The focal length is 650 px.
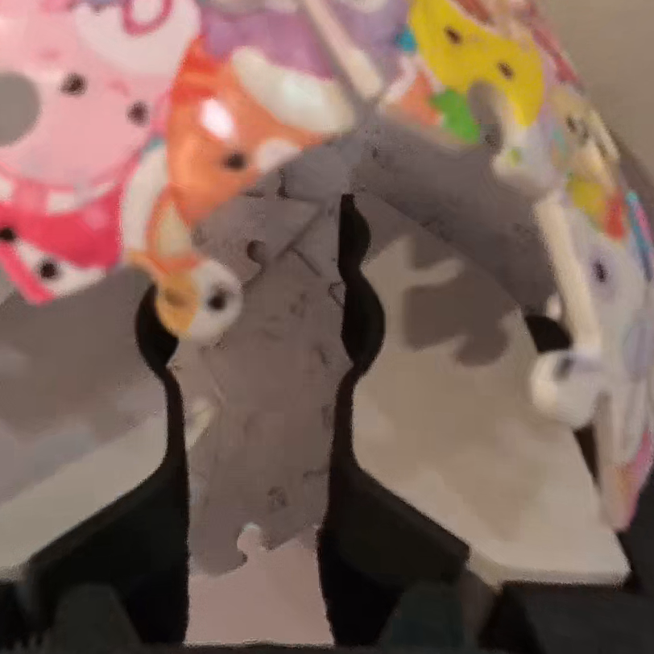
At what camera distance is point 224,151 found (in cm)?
4.3

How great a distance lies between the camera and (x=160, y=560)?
0.077m

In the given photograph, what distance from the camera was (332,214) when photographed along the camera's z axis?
5.75 inches

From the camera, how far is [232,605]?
0.674 feet

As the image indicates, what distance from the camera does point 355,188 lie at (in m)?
0.139

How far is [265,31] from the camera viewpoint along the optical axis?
0.043 meters

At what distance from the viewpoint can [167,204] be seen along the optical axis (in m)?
0.043
